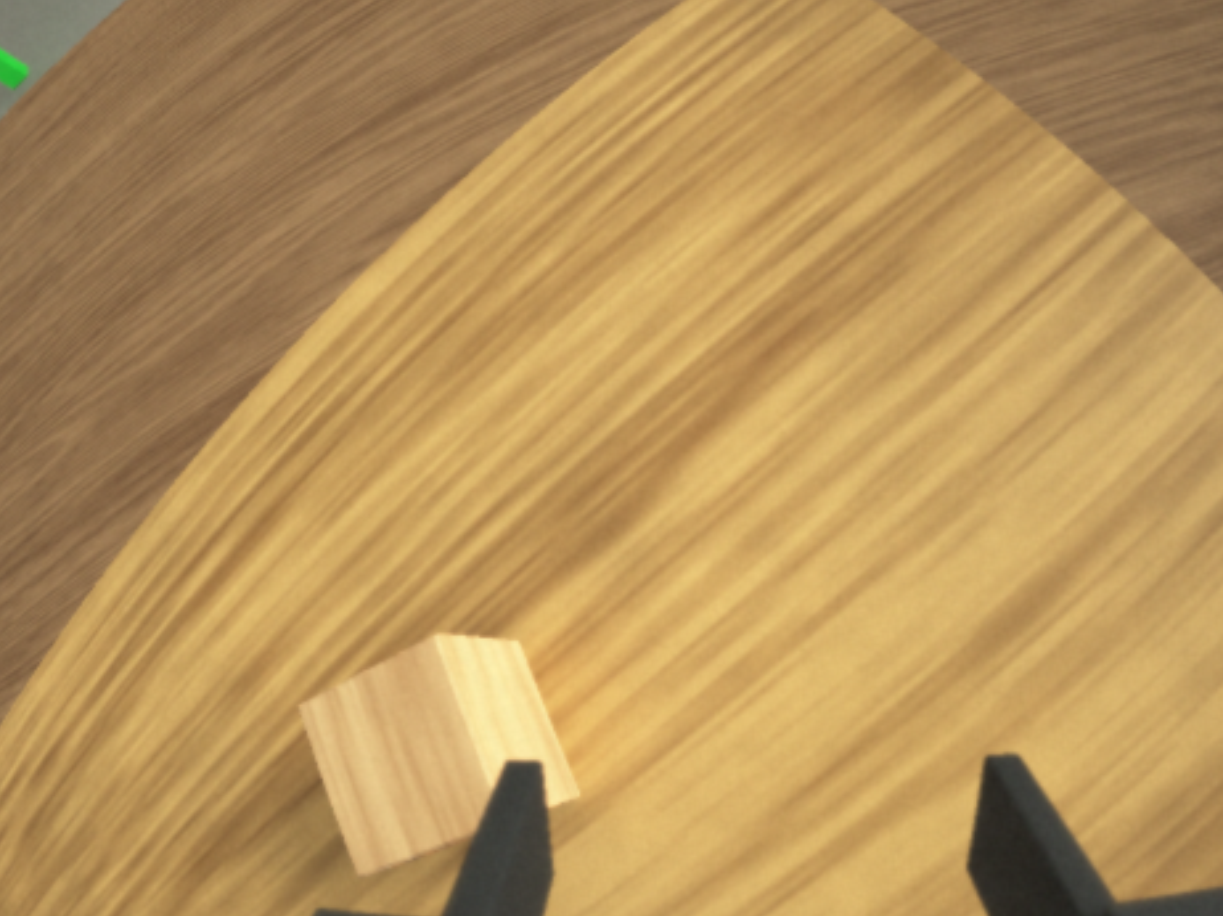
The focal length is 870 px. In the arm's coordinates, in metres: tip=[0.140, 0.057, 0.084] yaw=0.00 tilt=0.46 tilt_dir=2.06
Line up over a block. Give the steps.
Block: pixel (430, 745)
Spot straight below the gripper: (818, 762)
Error right in the picture ≈ -0.075 m
Error up in the picture ≈ 0.005 m
Picture right, in the arm's axes = (cos(yaw), sin(yaw)) = (cos(0.00), sin(0.00)) = (1.000, 0.000)
Picture up, in the arm's axes = (-sin(yaw), cos(yaw)) = (0.000, 1.000)
Move = error right × picture right + error up × picture up = -0.075 × (1.000, 0.000) + 0.005 × (0.000, 1.000) = (-0.075, 0.005) m
Target = tip + move = (0.140, 0.057) + (-0.075, 0.005) = (0.065, 0.062) m
Length of the move = √((-0.075)² + 0.005²) = 0.075 m
Lined up before moving (within 0.02 m)? 0.075 ≥ 0.02, so no
